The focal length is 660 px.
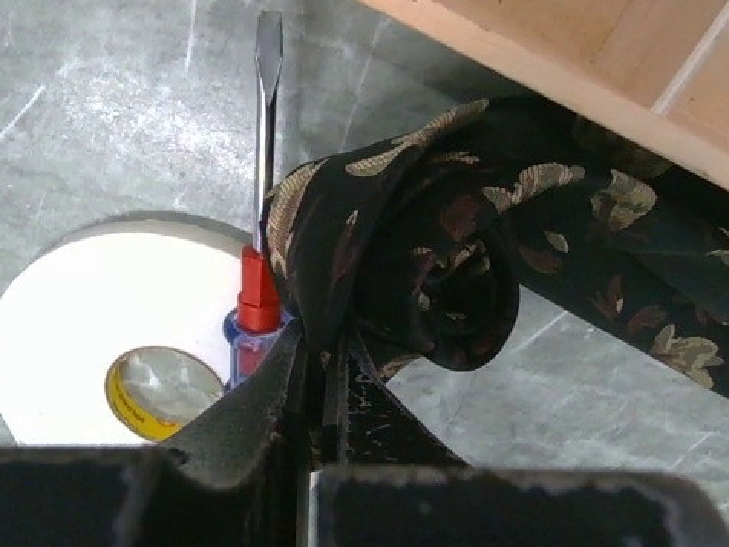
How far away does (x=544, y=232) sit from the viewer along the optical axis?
186 millimetres

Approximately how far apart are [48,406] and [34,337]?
0.028 metres

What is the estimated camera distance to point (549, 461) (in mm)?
235

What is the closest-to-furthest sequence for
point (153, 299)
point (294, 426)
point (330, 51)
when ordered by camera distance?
1. point (294, 426)
2. point (330, 51)
3. point (153, 299)

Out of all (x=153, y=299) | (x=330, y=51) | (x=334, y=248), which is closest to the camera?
(x=334, y=248)

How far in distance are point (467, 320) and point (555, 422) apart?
0.070 meters

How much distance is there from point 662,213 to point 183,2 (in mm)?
139

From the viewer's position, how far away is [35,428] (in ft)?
0.750

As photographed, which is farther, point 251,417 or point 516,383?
point 516,383

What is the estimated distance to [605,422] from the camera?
0.740 feet

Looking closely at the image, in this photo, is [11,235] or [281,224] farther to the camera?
[11,235]

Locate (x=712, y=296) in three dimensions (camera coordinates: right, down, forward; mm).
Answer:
(99, 6, 189)

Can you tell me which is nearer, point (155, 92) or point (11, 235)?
point (155, 92)

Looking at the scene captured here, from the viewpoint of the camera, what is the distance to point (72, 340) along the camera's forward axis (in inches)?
8.27

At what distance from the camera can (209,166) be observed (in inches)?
7.46

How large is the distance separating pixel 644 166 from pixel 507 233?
40 mm

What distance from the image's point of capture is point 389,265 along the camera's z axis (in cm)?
14.8

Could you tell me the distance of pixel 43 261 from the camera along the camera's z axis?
0.197 metres

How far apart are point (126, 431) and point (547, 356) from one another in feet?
0.473

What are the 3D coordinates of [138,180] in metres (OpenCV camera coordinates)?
(-0.067, -0.028, 0.193)

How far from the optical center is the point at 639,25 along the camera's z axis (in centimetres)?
16.2

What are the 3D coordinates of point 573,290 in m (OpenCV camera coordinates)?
(0.061, 0.005, 0.194)

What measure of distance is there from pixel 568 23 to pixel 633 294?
80 millimetres
